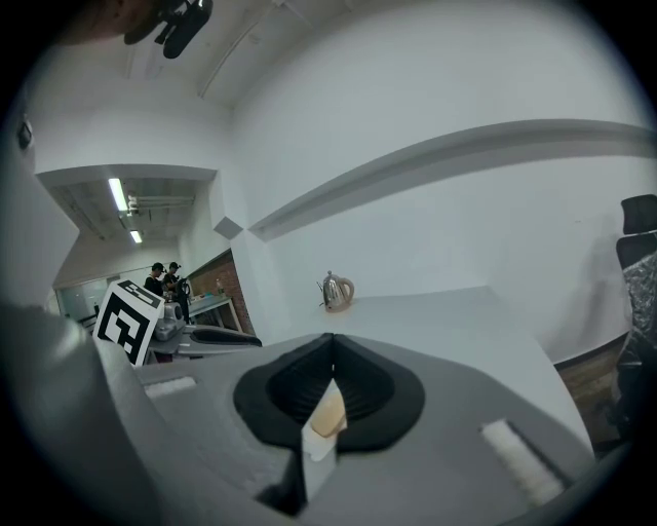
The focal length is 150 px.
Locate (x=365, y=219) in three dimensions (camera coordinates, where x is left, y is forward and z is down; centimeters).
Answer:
(-18.1, 84.7, -22.4)

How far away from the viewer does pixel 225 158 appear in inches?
45.71

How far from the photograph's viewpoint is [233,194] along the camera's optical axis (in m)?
1.175

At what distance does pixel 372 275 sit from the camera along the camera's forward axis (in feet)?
2.941

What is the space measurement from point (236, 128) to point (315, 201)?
1.289m

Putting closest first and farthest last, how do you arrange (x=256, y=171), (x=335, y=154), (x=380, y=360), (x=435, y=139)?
1. (x=380, y=360)
2. (x=435, y=139)
3. (x=335, y=154)
4. (x=256, y=171)

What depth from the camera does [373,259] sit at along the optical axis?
0.874 m

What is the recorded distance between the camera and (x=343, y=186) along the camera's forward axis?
86.9 centimetres

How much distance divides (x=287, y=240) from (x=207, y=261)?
6.849 ft

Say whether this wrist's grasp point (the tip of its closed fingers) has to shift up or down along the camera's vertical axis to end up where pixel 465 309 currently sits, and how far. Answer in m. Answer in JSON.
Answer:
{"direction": "down", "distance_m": 0.142}

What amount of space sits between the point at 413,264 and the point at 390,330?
0.386 m

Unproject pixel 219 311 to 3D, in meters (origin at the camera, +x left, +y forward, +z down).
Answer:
(2.270, 2.611, 1.043)

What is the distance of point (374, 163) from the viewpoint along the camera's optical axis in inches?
25.89

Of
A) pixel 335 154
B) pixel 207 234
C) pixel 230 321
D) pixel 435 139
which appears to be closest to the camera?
pixel 435 139

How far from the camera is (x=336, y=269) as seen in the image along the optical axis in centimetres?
101.6

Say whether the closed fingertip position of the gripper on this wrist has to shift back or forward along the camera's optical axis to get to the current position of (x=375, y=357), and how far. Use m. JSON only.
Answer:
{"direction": "back", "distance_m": 0.033}

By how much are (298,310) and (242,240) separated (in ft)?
2.608

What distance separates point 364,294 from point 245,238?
3.540 feet

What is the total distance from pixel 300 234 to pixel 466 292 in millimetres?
1070

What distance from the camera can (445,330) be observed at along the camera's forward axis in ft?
1.396

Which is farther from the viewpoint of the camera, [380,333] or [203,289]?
[203,289]

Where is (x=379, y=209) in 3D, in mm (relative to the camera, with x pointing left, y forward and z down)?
(-245, 797, -269)

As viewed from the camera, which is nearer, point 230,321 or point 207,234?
point 207,234

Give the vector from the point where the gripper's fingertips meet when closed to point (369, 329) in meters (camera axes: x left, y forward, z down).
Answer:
(-0.149, 0.477, 0.226)

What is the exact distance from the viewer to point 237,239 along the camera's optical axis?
1.333 meters

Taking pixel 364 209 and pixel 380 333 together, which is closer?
pixel 380 333

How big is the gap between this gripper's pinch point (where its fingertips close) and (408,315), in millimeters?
612
